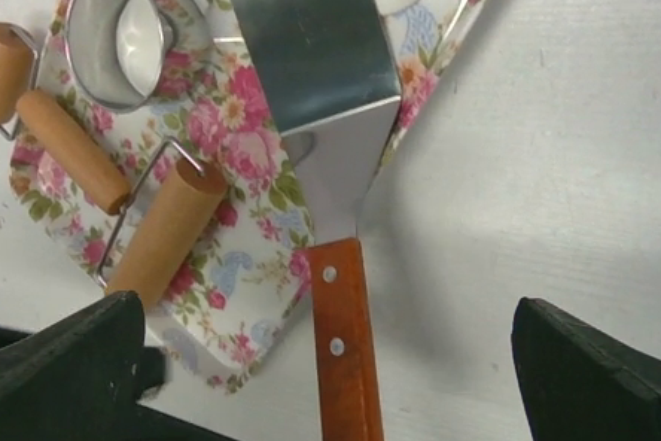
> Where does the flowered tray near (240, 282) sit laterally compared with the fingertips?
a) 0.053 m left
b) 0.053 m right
a)
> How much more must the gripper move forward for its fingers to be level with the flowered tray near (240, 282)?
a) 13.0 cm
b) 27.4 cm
a)
